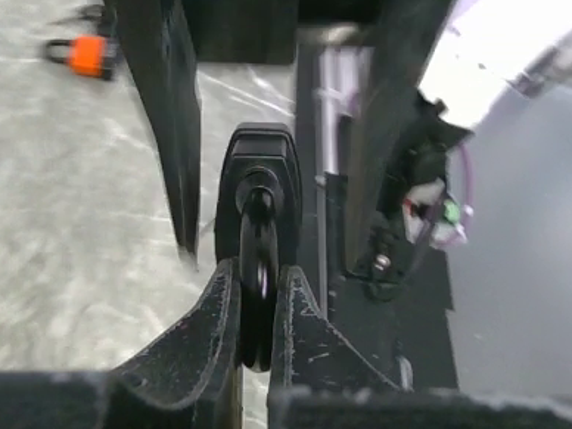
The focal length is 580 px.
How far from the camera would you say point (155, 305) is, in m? 0.45 meters
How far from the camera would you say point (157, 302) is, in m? 0.45 meters
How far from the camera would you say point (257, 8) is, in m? 0.16 meters
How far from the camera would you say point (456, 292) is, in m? 0.55 meters
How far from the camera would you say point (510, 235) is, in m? 0.62 meters
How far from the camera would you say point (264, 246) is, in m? 0.14 meters
